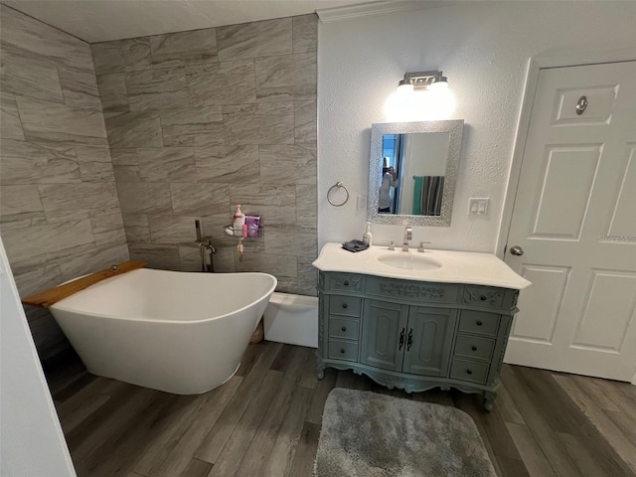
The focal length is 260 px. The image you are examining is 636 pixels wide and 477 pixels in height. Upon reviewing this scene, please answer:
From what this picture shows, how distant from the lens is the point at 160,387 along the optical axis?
5.66ft

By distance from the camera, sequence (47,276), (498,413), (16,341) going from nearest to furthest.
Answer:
(16,341), (498,413), (47,276)

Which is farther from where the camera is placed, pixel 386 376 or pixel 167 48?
pixel 167 48

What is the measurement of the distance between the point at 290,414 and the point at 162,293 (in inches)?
57.0

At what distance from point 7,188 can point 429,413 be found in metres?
3.02

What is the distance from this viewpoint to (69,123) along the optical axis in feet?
6.56

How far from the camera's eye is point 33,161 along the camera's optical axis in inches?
71.2

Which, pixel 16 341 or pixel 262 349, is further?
pixel 262 349

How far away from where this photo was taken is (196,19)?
1.80m

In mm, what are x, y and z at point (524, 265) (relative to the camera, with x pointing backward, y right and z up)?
(-1821, 1439, -191)

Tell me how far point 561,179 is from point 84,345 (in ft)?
10.7

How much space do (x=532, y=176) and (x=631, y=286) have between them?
3.09 feet

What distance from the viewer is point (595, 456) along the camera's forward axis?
1354mm

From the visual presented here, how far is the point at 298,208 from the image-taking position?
208 cm

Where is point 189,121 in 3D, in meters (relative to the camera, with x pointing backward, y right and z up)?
(-2.11, -1.04, 0.94)

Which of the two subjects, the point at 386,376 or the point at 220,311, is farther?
the point at 220,311

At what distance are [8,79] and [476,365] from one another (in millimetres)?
3407

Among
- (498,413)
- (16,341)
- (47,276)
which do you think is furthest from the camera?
(47,276)

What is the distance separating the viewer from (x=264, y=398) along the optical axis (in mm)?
1686

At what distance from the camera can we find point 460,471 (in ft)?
4.17

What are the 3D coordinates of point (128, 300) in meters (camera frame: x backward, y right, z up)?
(-2.13, -1.54, -0.51)

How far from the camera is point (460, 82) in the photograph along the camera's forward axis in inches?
65.3

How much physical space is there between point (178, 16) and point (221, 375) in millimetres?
2430
